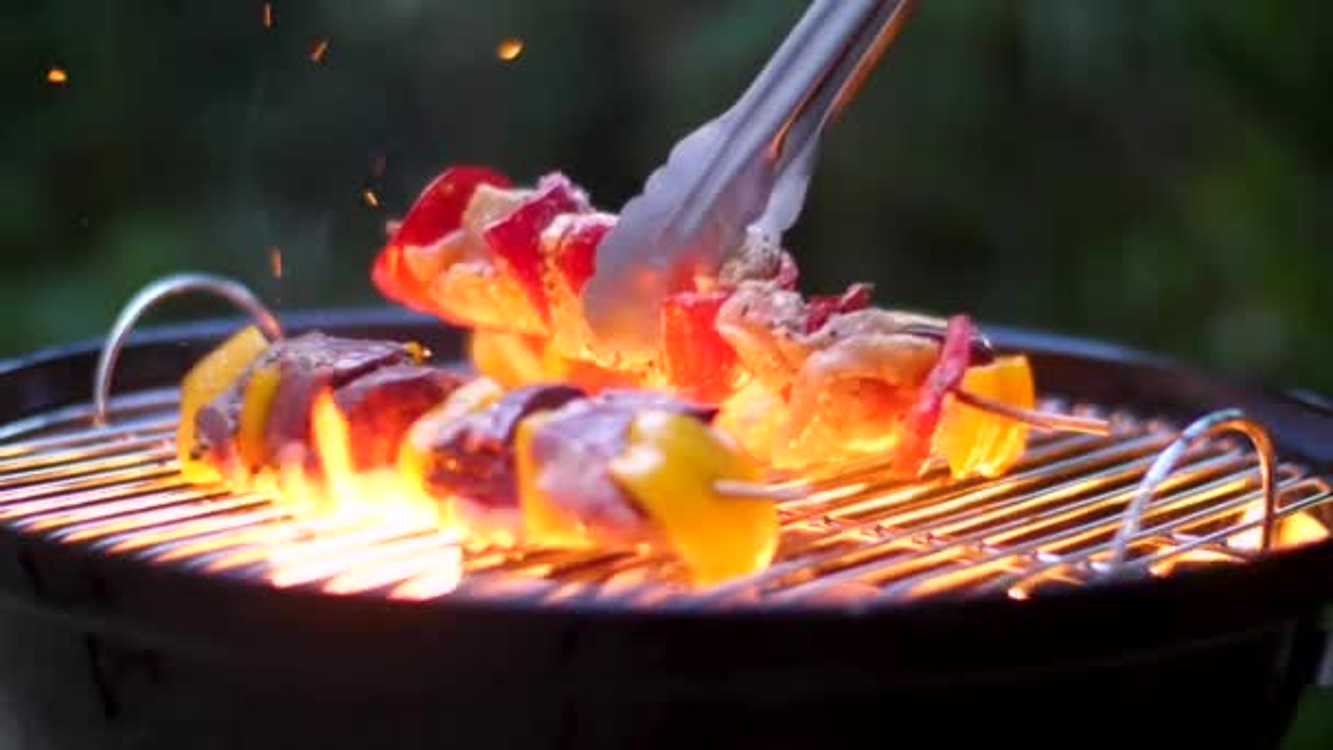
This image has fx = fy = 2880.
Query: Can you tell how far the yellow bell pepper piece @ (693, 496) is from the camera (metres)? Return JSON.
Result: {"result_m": 0.742}
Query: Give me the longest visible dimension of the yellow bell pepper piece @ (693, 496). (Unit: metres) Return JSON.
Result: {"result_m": 0.050}
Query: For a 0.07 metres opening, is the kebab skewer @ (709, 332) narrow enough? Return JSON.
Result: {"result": true}
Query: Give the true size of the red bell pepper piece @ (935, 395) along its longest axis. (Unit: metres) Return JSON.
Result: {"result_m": 0.046}
